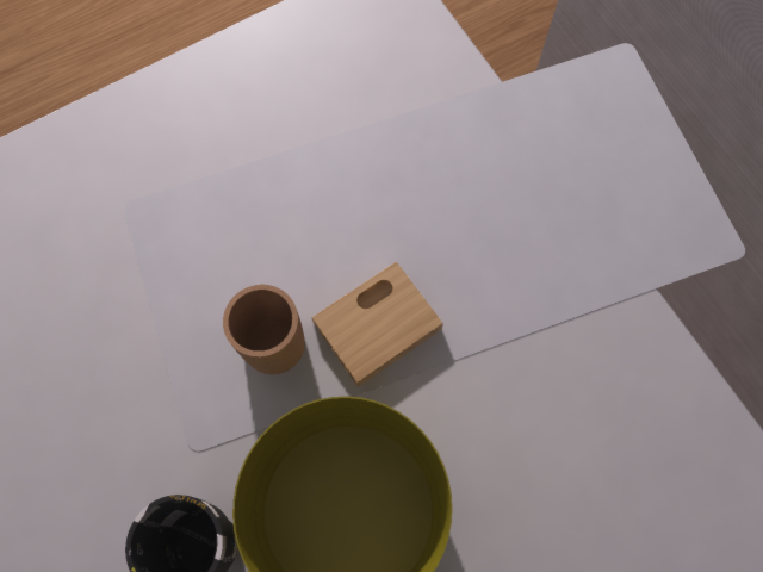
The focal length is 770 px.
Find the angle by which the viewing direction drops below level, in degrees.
71 degrees
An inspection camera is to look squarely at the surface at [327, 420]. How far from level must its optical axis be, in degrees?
9 degrees
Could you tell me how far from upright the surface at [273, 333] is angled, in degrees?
90 degrees
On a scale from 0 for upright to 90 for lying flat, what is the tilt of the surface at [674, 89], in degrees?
0 degrees
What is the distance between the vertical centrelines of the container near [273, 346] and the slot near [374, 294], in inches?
4 inches
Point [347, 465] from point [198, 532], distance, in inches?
5 inches
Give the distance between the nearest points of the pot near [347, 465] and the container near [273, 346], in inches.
2 inches
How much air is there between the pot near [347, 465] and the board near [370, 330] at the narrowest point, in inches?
1 inch
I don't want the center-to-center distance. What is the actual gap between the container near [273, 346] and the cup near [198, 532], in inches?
4 inches
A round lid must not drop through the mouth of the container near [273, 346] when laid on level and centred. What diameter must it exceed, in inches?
2 inches
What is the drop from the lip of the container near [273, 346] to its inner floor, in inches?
3 inches
